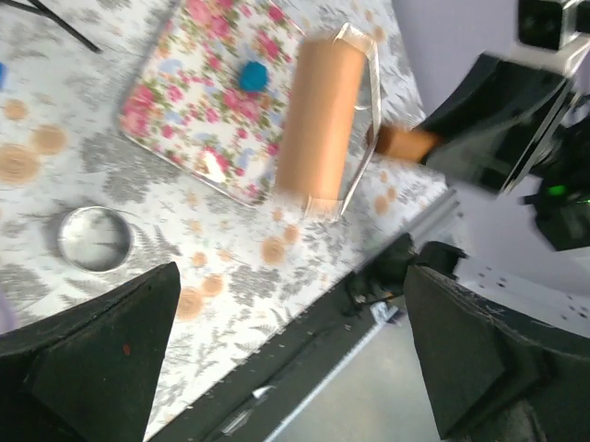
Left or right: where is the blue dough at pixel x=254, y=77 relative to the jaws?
left

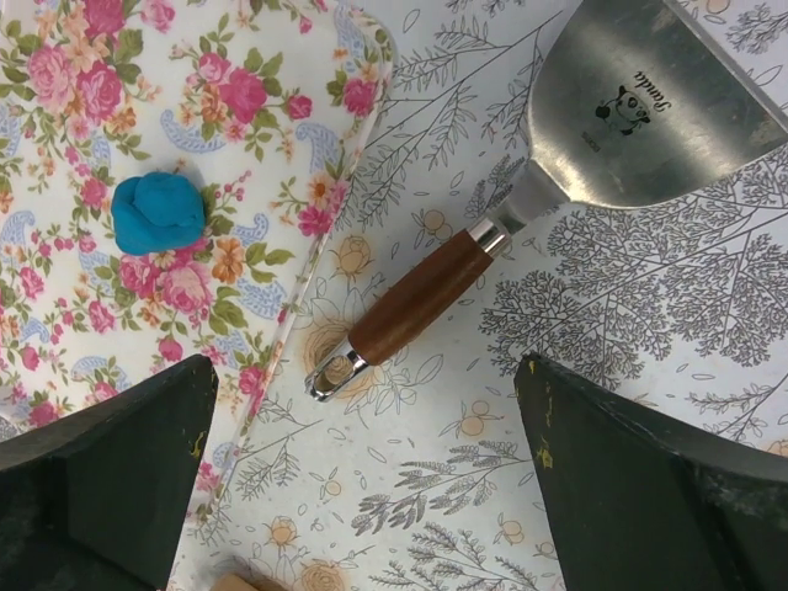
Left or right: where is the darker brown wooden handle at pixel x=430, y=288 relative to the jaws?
right

